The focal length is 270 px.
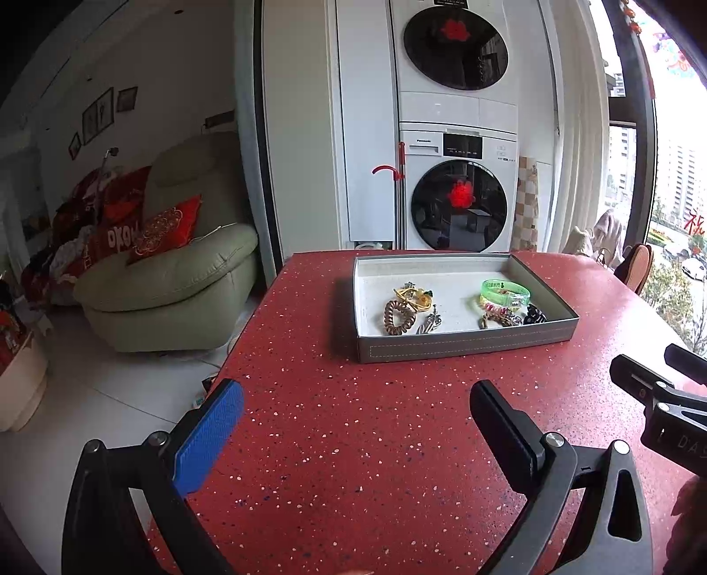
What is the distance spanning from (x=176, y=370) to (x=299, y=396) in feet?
3.482

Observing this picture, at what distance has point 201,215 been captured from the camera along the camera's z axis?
118.4cm

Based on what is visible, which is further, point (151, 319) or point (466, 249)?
point (466, 249)

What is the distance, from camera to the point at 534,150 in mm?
1092

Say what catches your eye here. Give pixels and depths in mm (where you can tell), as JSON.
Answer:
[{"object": "silver charm", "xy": [431, 323], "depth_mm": 322}, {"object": "green armchair", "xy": [177, 273], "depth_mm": 795}, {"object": "red speckled table", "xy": [353, 443], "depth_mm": 204}, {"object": "beaded bracelet", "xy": [496, 317]}, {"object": "brown spiral hair tie", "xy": [397, 317]}, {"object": "green bangle", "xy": [505, 291]}]

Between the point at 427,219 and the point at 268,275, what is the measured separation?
790mm

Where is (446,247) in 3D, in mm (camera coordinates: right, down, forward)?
(454, -277, 1300)

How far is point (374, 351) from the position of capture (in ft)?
0.899

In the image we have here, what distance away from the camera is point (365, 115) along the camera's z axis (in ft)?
3.374

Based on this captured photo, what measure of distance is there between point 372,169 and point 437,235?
44.9cm

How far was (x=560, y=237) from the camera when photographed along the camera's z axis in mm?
1034

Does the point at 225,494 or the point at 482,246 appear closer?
the point at 225,494

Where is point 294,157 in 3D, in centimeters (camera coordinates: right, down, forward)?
(-22.9, -53.6, 89.2)

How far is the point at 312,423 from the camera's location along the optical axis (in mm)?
225

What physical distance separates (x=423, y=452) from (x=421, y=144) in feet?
3.995

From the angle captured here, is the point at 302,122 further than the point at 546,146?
No

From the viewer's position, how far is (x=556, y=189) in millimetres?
1168

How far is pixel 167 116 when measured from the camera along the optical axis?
1372 mm
